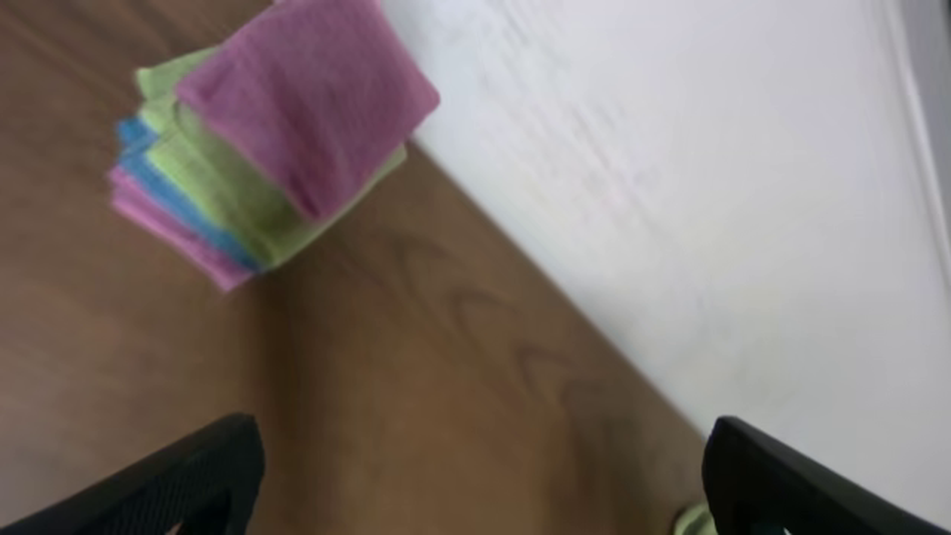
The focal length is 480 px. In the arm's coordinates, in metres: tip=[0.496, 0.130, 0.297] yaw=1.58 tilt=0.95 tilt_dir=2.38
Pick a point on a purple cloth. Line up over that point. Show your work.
Purple cloth: at (134, 202)
Going straight down, the gripper lands at: (147, 373)
Offset right in the picture ≈ -0.021 m
Offset up in the picture ≈ 0.110 m
Picture right, in the arm's axes = (cos(yaw), sin(yaw)) = (cos(1.58), sin(1.58)) = (-0.009, 1.000)
Picture up, in the arm's axes = (-sin(yaw), cos(yaw)) = (-1.000, -0.009)
Move = offset right × picture right + offset up × picture up = -0.021 × (-0.009, 1.000) + 0.110 × (-1.000, -0.009) = (-0.110, -0.022) m
Goal = tip + move = (0.496, 0.130) + (-0.110, -0.022) = (0.386, 0.108) m
Distance to move = √((-0.110)² + (-0.022)²) = 0.112 m
Lined up already (within 0.02 m)? 0.112 ≥ 0.02, so no
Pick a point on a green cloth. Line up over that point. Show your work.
Green cloth: at (242, 202)
Going straight down, the gripper lands at: (147, 373)
Offset right in the picture ≈ 0.022 m
Offset up in the picture ≈ 0.103 m
Picture right, in the arm's axes = (cos(yaw), sin(yaw)) = (cos(1.58), sin(1.58)) = (-0.009, 1.000)
Picture up, in the arm's axes = (-sin(yaw), cos(yaw)) = (-1.000, -0.009)
Move = offset right × picture right + offset up × picture up = 0.022 × (-0.009, 1.000) + 0.103 × (-1.000, -0.009) = (-0.103, 0.021) m
Goal = tip + move = (0.496, 0.130) + (-0.103, 0.021) = (0.393, 0.151) m
Distance to move = √((-0.103)² + 0.021²) = 0.105 m
Lined up already (within 0.02 m)? 0.105 ≥ 0.02, so no
